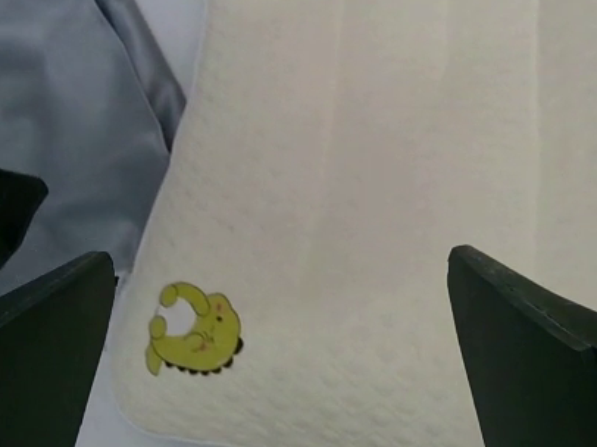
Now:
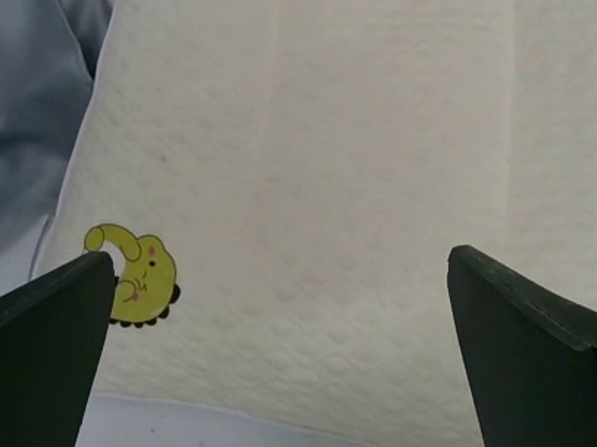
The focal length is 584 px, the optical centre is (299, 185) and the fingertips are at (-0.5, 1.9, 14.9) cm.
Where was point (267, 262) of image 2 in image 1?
[320, 320]
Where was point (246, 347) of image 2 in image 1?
[299, 396]
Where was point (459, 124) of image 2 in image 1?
[491, 200]
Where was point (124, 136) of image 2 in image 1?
[197, 206]
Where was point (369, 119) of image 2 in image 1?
[412, 193]
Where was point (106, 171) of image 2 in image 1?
[180, 236]
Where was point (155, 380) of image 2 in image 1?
[215, 424]
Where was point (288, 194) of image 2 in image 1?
[339, 260]
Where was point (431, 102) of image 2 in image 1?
[467, 178]
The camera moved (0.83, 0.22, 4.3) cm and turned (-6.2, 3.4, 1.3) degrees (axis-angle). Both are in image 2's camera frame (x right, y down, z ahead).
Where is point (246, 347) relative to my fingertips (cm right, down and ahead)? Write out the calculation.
In image 1: (299, 396)
Lens distortion: small
Without the rotation = (299, 396) rotated by (6.2, -3.4, -1.3) degrees = (269, 328)
Parallax in x = 269 - 246 = 23 px
Pixels from centre = 269 - 299 = -30 px
Depth = (focal length * move right - pixels from centre * move ahead) / parallax = (584 * 0.83 - (-30) * 4.3) / 23 = (484.72 - (-129)) / 23 = 613.72 / 23 = 26.7 cm
Right of the camera = (x - centre x) * depth / focal length = (246 - 299) * 26.7 / 584 = -2.4 cm
Down from the camera = (y - centre y) * depth / focal length = (347 - 185) * 26.7 / 584 = 7.4 cm
From the fingertips = (right, down, depth) - fingertips = (-2.4, 7.4, 26.7) - (-0.5, 1.9, 14.9) = (-1.9, 5.5, 11.8) cm
Is that point where the fingertips would close? no
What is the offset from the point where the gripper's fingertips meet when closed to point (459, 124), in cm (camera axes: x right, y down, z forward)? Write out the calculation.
In image 1: (491, 200)
Lens distortion: small
Without the rotation = (491, 200) rotated by (6.2, -3.4, -1.3) degrees = (453, 133)
Parallax in y = 133 - 124 = 9 px, too small to triangulate
Estimated depth: about 27.1 cm
Right of the camera = (x - centre x) * depth / focal length = (459 - 299) * 27.1 / 584 = 7.4 cm
Down from the camera = (y - centre y) * depth / focal length = (124 - 185) * 27.1 / 584 = -2.8 cm
From the fingertips = (right, down, depth) - fingertips = (7.4, -2.8, 27.1) - (-0.5, 1.9, 14.9) = (7.9, -4.7, 12.2) cm
Is that point where the fingertips would close? no
